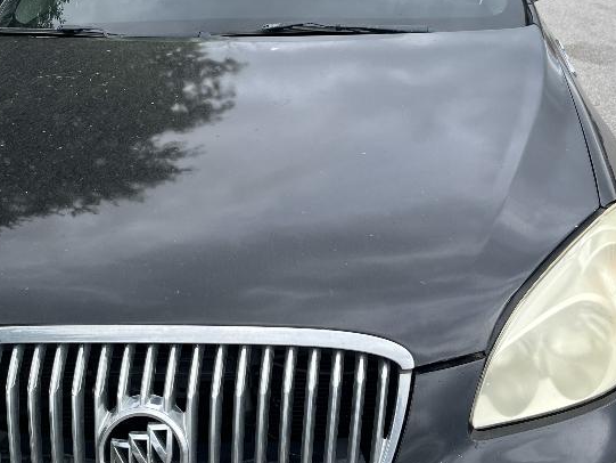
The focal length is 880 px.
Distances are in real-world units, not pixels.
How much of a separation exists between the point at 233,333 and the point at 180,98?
86cm

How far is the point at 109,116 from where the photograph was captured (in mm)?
2102

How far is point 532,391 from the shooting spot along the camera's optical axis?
1603 mm

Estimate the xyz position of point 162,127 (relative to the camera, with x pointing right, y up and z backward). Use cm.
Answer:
(-34, 24, -204)

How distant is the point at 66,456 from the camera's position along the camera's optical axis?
154 centimetres

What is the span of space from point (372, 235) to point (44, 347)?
63 centimetres

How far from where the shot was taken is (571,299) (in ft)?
5.50

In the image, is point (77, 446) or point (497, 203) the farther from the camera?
point (497, 203)

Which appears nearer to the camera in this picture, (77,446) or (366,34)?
(77,446)

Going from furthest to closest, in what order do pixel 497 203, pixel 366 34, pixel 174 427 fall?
pixel 366 34, pixel 497 203, pixel 174 427

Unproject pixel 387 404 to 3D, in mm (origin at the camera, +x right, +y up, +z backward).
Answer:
(135, -292, -1527)

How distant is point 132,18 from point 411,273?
1517 mm

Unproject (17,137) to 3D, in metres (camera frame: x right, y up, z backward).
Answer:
(-0.68, 0.22, -2.04)

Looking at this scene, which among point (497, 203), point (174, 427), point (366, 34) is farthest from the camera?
point (366, 34)

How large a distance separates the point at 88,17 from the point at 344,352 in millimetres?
1675

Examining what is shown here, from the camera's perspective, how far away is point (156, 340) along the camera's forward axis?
1.50 meters

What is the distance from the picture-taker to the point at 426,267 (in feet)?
5.33

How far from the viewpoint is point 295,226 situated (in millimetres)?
1692

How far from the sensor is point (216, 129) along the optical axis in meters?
2.03

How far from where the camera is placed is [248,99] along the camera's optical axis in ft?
7.05

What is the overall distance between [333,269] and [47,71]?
3.98ft

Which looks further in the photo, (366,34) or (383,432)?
(366,34)

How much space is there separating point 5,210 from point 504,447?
106 cm
